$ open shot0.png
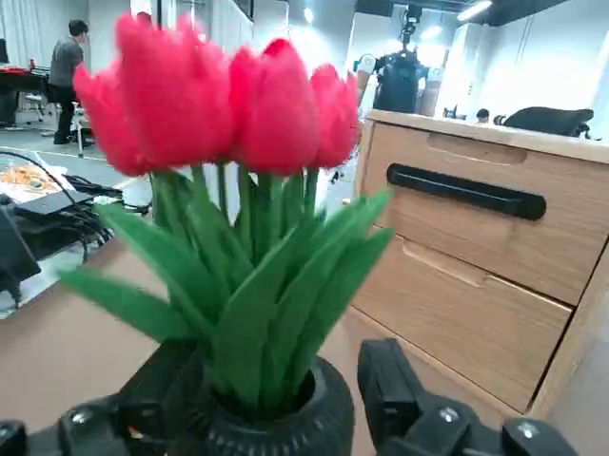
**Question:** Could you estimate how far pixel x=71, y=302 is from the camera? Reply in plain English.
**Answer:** The camera is 54.7 cm from pixel x=71, y=302.

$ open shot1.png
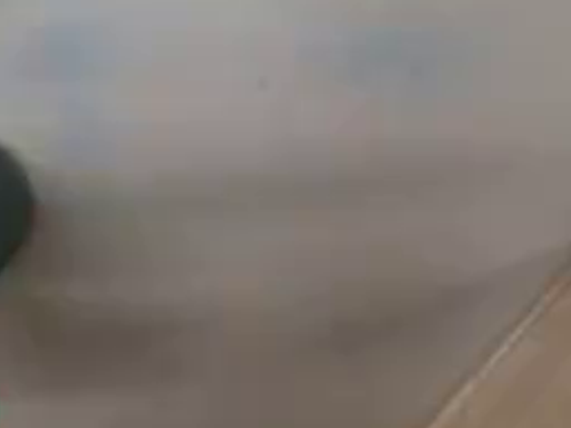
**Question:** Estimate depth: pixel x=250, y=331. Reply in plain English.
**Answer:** 59.5 cm or so.

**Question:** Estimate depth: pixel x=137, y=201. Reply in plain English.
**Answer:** 56.9 cm from the camera.

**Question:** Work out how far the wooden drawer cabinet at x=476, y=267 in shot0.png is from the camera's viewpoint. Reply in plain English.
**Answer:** Approximately 45.9 cm.

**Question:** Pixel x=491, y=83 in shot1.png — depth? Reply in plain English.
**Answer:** The depth is 58.4 cm.

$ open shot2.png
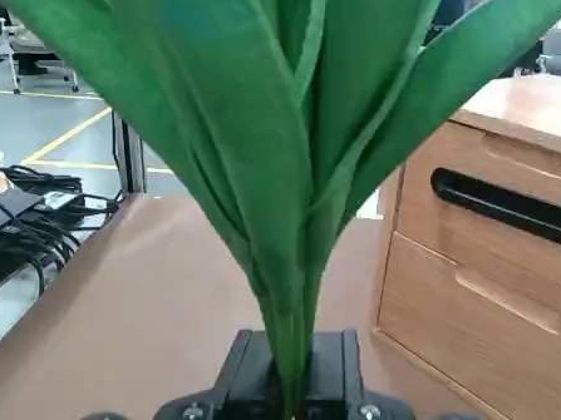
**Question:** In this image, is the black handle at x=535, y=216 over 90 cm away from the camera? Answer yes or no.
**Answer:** no

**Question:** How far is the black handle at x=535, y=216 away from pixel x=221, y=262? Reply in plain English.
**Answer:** Estimated: 50.8 cm.

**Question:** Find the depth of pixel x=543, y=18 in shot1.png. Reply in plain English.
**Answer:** Depth: 58.0 cm.

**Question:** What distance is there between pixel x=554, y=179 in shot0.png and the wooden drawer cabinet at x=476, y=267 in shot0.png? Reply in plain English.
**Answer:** Estimated: 13.5 cm.

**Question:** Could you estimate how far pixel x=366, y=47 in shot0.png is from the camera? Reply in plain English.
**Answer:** I'd estimate 609.8 cm.

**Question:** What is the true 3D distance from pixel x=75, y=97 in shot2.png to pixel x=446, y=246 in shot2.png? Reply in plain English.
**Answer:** approx 464.2 cm

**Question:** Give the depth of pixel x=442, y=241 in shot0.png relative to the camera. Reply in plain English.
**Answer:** The depth is 48.6 cm.

